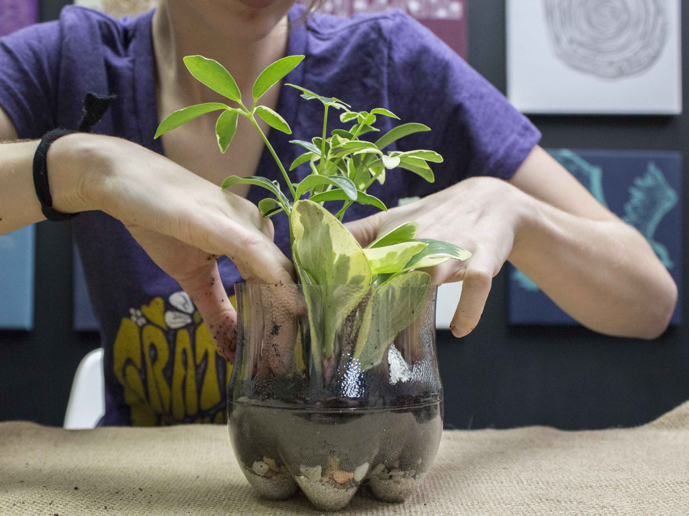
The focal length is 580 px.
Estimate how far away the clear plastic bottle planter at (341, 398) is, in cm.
39.5
